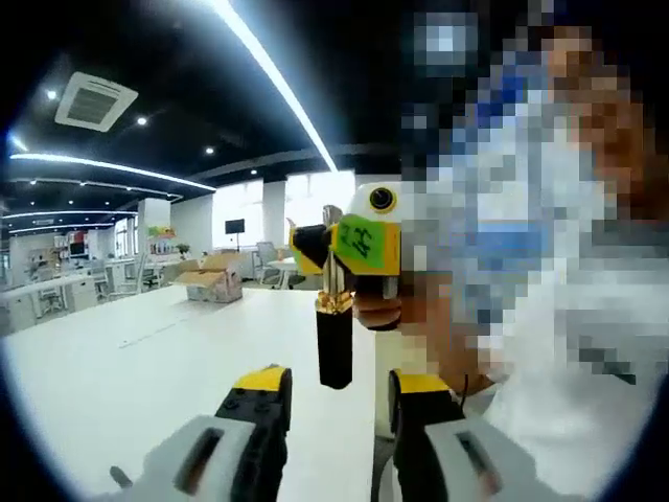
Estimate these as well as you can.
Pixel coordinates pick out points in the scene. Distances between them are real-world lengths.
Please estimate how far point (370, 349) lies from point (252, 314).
42.1 cm
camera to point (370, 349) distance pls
44.6 cm
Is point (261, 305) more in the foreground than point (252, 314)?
nope
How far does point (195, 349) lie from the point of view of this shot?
40.1 cm
